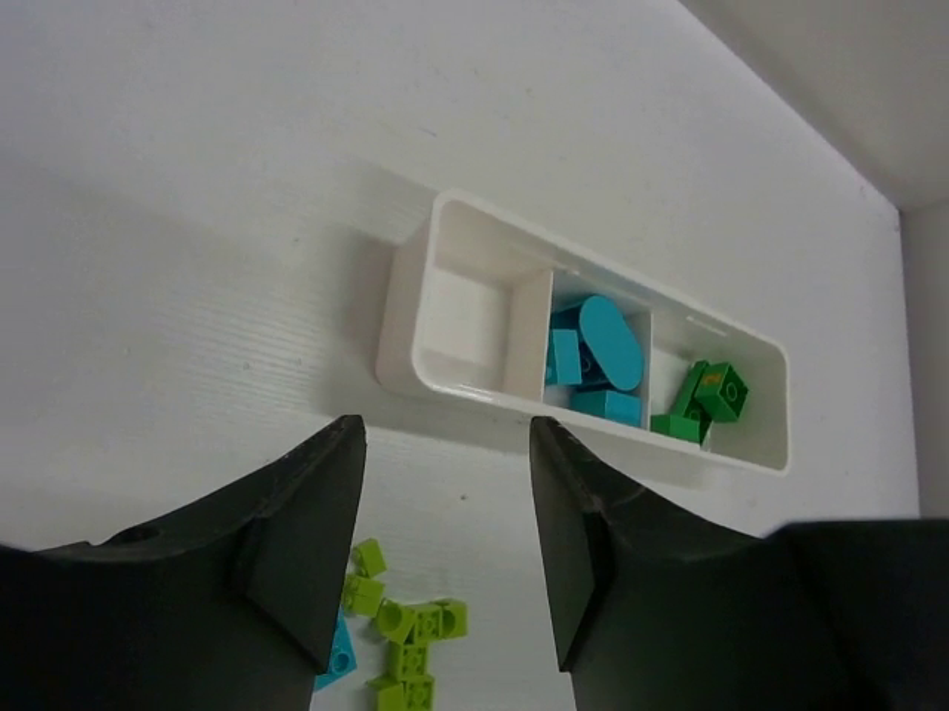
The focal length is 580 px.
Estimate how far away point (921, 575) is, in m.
0.032
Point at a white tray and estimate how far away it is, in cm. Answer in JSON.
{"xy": [479, 274], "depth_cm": 33.9}
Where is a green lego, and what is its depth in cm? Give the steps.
Position in the image: (722, 391)
Endpoints: (705, 371), (739, 415)
Apparent size = sqrt((739 - 705)**2 + (415 - 371)**2) = 56 px
Real size ~ 4.1 cm
Depth = focal length * real size / apparent size = 580 * 4.1 / 56 = 42.5 cm
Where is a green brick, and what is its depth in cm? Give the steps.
Position in the image: (407, 658)
Endpoints: (387, 661), (427, 663)
Apparent size = sqrt((427 - 387)**2 + (663 - 661)**2) = 40 px
Real size ~ 2.0 cm
Depth = focal length * real size / apparent size = 580 * 2.0 / 40 = 29.0 cm
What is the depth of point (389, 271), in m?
0.315
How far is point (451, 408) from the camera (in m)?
0.324
